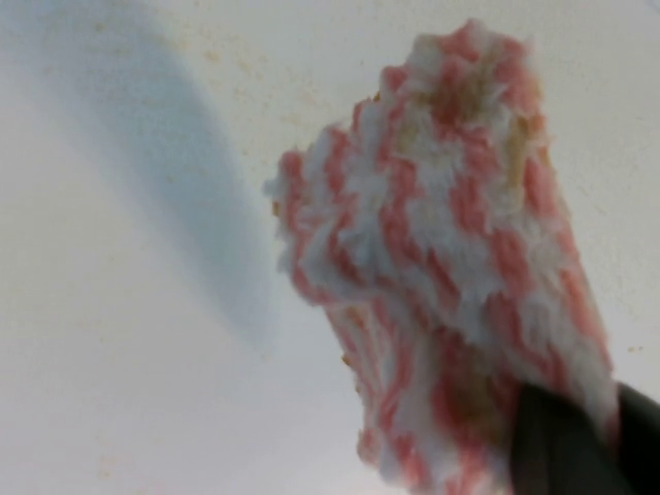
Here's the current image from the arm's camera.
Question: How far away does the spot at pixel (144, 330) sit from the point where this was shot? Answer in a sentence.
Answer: Relative to the camera, the spot at pixel (144, 330) sits at a depth of 24.5 centimetres.

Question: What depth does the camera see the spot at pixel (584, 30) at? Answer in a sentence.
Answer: The photo places the spot at pixel (584, 30) at a depth of 32.1 centimetres.

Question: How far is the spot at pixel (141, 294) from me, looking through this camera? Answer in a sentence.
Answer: In camera coordinates, the spot at pixel (141, 294) has a depth of 24.4 centimetres.

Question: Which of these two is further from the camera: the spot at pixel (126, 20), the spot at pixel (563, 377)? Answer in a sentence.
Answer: Checking the spot at pixel (126, 20) against the spot at pixel (563, 377), the farther from the camera turns out to be the spot at pixel (126, 20).

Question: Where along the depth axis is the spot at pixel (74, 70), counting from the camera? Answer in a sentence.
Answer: Judging by eye, the spot at pixel (74, 70) is 23.2 centimetres from the camera.

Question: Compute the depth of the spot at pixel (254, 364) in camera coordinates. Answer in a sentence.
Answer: The camera sees the spot at pixel (254, 364) at a depth of 26.3 centimetres.

